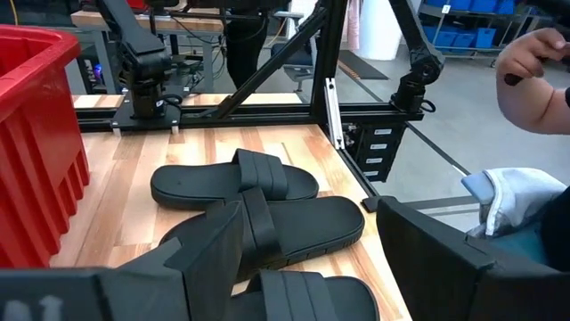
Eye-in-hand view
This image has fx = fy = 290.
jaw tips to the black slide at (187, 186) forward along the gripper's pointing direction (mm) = 273
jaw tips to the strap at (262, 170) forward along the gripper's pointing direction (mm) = 281
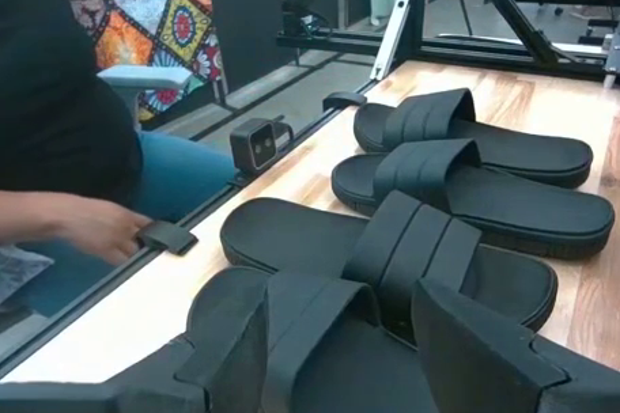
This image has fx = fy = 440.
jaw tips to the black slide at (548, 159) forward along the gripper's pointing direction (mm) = 324
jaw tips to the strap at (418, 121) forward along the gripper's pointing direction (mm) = 369
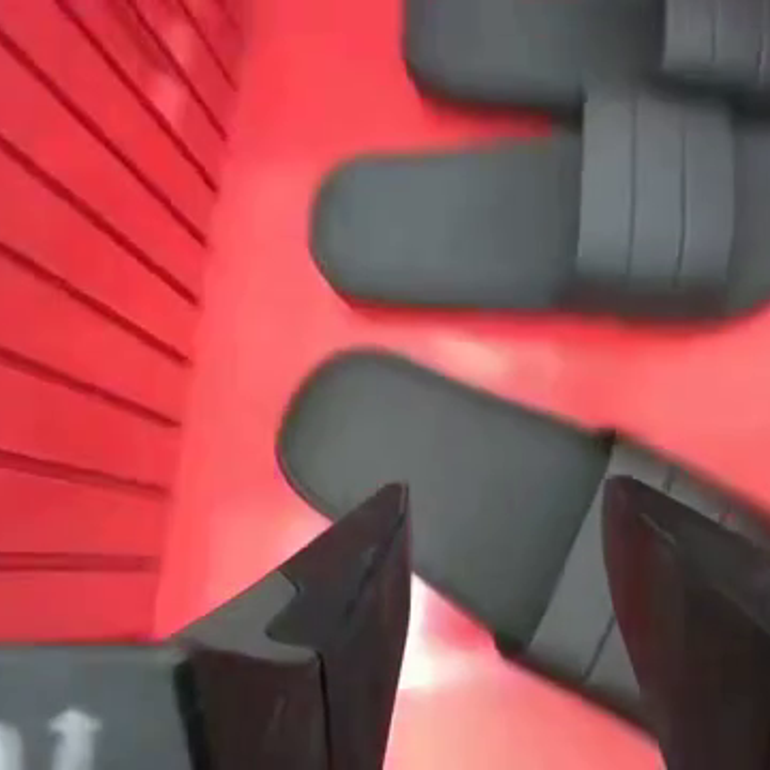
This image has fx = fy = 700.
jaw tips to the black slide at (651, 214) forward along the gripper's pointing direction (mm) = 189
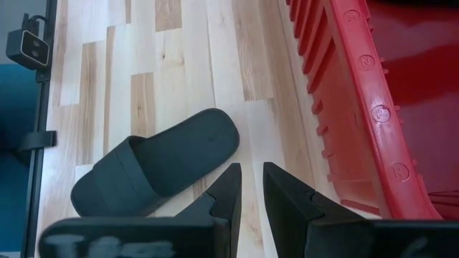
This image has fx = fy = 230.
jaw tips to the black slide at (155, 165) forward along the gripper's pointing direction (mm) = 169
